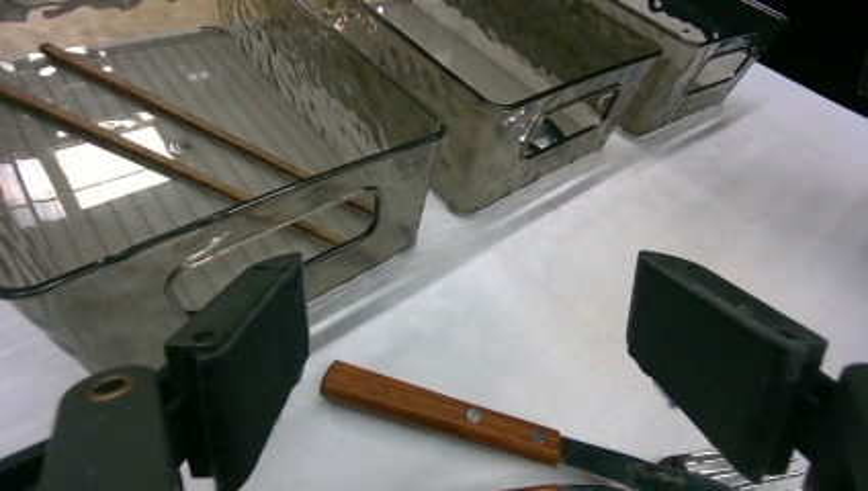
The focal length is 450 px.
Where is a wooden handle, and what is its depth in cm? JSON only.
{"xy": [353, 385], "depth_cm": 17.7}
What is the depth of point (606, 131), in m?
0.31
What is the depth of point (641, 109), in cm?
32.9
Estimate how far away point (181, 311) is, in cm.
15.4
